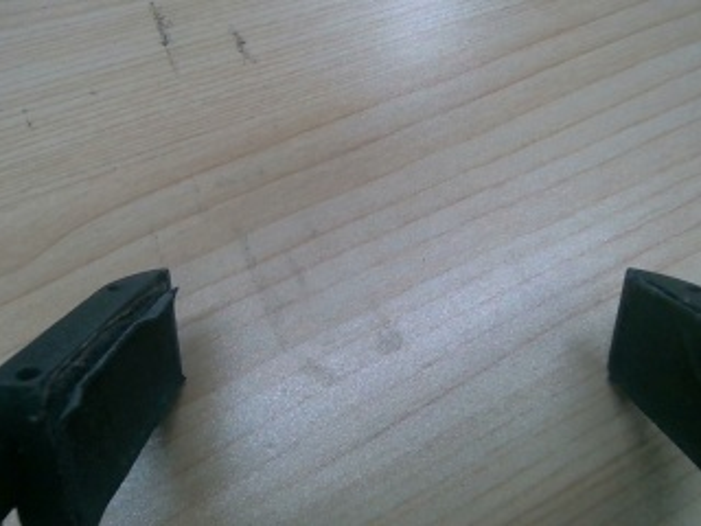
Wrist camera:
Please report the distance between the lens and the point at <406, 141>. -> Roughly 128 millimeters
the depth at the point at <585, 121>? -> Roughly 132 millimeters
Between the point at <585, 121> and the point at <207, 47>, what's the distance? -> Roughly 113 millimeters
What's the range from the camera to the point at <29, 66>? -> Roughly 141 millimeters
At what distance from the camera does the point at <544, 69> appear? -> Roughly 141 millimeters
what is distance of the point at <207, 47> to the camera -> Roughly 144 millimeters
Find the distance between the point at <115, 23> and the camera. -> Roughly 150 millimeters
